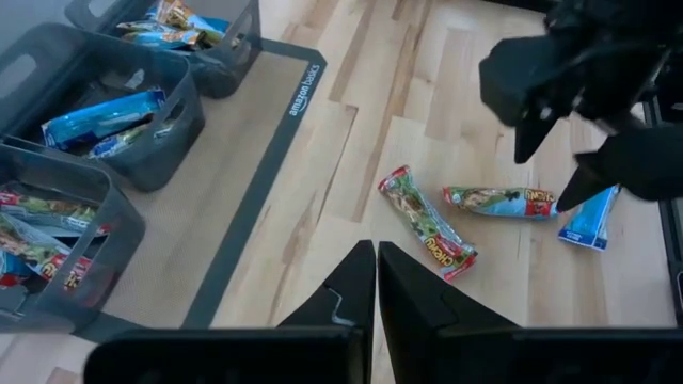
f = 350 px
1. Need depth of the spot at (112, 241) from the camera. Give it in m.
0.310 metres.
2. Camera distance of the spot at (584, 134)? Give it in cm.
43.2 centimetres.
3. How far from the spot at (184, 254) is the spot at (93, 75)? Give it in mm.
277 millimetres.
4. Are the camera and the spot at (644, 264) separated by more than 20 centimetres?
Yes.
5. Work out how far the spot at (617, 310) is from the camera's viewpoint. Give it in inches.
13.1 inches.
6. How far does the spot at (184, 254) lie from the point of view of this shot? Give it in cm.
34.7 centimetres.
